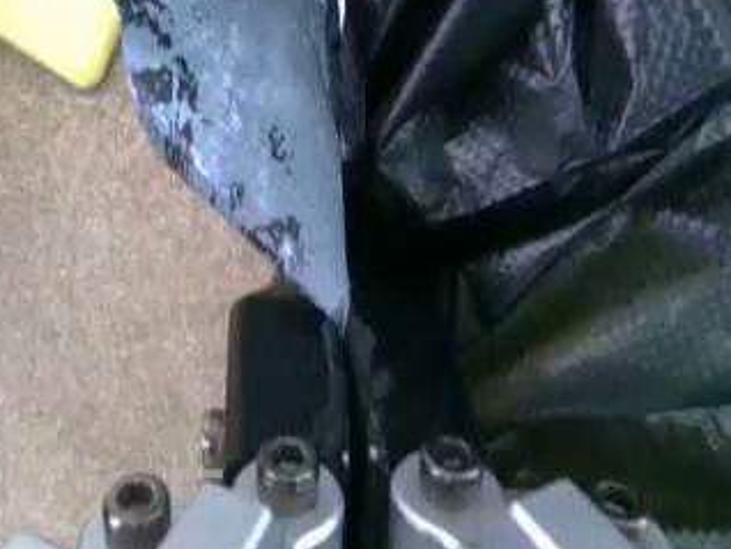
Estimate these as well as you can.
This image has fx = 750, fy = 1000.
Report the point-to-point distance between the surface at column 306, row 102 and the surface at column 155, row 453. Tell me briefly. Around 257 mm, point to point.
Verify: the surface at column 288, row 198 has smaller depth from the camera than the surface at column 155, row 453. yes
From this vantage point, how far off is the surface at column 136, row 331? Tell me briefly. About 353 mm from the camera.
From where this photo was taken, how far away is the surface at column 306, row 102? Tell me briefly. Roughly 119 mm from the viewpoint.
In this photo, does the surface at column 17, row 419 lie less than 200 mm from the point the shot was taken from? no
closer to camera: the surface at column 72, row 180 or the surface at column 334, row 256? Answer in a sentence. The closer one is the surface at column 334, row 256.
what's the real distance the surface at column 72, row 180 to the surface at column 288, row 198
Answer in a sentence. My estimate is 282 mm.
